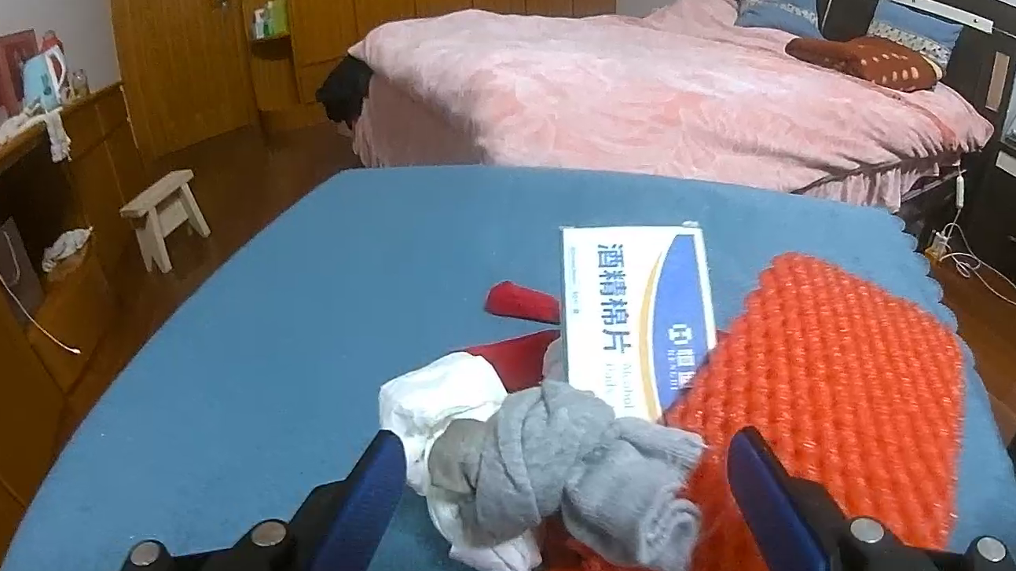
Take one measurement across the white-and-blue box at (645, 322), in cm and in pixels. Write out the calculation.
Physical size ≈ 5.4 cm
Opposite edges: (563, 325), (714, 320)
Apparent size = √((714 − 563)² + (325 − 320)²) = 151 px
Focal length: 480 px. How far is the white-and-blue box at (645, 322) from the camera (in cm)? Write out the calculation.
Depth = focal length × physical size / apparent size = 480 × 5.4 / 151 = 17.2 cm
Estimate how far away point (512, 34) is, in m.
1.24
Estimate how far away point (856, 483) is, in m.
0.10
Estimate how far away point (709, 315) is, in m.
0.17
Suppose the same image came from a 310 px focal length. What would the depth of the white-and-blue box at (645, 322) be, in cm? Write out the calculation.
Depth = focal length × physical size / apparent size = 310 × 5.4 / 151 = 11.1 cm
